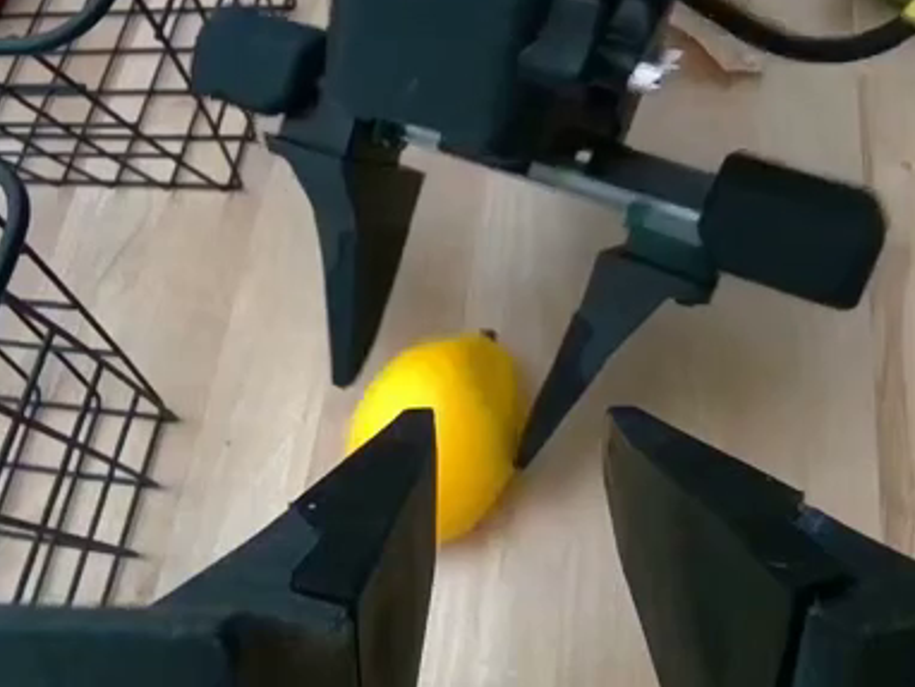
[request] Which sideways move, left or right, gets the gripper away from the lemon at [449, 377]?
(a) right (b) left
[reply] a
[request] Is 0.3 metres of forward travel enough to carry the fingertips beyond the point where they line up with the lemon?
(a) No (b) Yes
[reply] b
